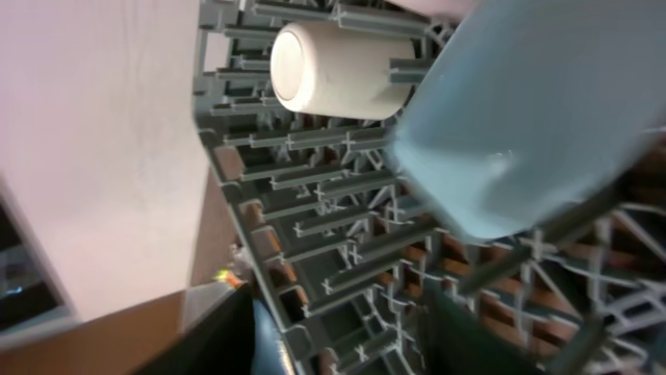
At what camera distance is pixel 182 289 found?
132.6cm

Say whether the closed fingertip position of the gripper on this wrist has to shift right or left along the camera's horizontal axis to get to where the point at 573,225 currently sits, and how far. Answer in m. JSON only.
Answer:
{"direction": "right", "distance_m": 0.109}

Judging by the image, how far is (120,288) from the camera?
1093 millimetres

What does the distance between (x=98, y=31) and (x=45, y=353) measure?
115.6 cm

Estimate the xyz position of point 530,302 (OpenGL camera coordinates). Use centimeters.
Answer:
(13.3, -7.8, -22.2)

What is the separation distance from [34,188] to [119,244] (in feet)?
0.999

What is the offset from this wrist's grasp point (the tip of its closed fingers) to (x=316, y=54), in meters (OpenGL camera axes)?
(-0.008, 0.114, -0.110)

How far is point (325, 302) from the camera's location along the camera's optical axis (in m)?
0.355

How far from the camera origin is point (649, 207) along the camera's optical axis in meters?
0.162

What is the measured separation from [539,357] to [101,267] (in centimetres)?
107.7

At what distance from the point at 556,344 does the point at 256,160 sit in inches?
14.62

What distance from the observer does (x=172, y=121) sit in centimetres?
64.4

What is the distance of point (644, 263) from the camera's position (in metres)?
0.169

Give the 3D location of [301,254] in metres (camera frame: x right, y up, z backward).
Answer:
(-0.032, -0.078, -0.383)

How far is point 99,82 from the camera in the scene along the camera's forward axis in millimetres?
521

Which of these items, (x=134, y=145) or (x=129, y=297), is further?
(x=129, y=297)

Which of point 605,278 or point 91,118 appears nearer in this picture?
point 605,278

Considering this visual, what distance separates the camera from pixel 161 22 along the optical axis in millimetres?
490

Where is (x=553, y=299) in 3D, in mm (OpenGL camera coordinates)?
(140, -71, -210)

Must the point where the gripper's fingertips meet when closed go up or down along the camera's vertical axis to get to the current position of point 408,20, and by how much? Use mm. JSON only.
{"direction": "up", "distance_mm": 147}

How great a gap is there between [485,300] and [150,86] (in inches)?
22.86

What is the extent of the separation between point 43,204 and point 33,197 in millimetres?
29

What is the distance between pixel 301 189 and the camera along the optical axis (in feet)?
1.398

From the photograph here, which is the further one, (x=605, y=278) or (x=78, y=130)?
(x=78, y=130)

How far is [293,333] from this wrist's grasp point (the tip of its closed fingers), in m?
0.270

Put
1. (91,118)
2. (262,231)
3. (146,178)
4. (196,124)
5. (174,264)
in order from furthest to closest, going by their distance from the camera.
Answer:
1. (174,264)
2. (146,178)
3. (91,118)
4. (196,124)
5. (262,231)

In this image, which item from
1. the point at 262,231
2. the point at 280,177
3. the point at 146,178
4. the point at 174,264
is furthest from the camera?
the point at 174,264
